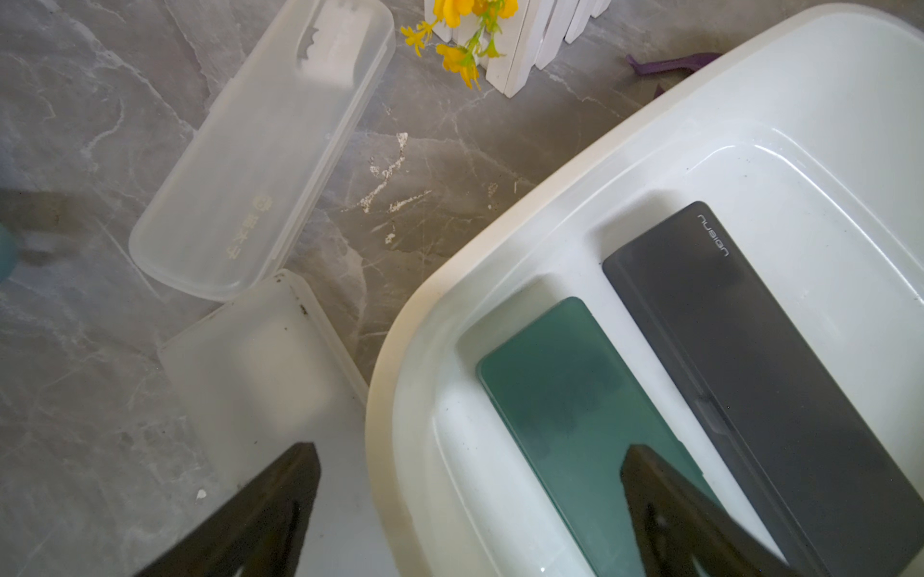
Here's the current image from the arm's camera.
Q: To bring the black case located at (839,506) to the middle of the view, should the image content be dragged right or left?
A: left
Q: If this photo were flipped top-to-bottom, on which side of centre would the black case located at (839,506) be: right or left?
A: right
